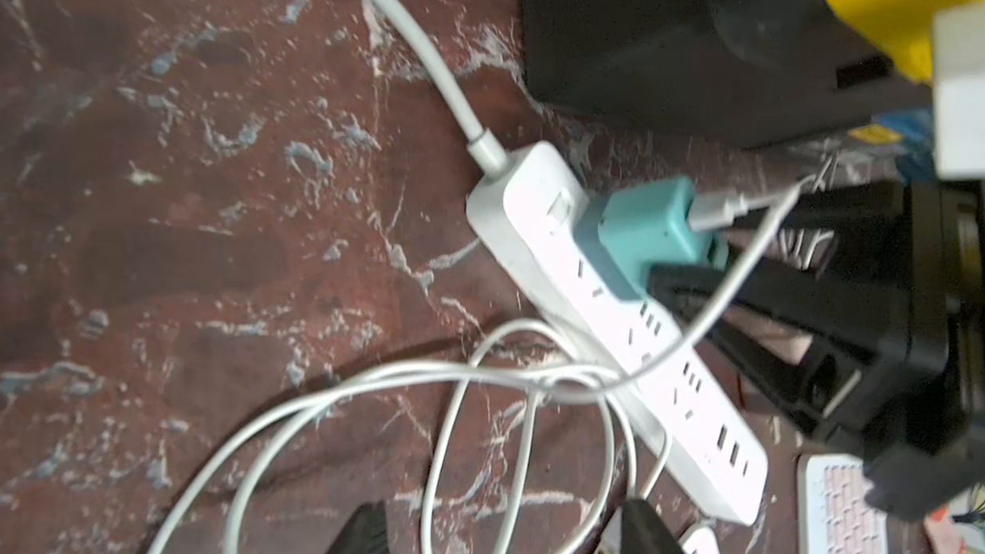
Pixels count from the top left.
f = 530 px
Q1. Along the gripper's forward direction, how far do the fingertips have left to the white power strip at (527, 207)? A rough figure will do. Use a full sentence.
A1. Projected onto the approach axis, the distance from the fingertips to the white power strip at (527, 207) comes to 5 inches.

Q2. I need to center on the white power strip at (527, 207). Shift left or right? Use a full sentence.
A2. To reach the white power strip at (527, 207), the hand has to go right.

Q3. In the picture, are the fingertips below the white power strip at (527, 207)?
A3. Yes.

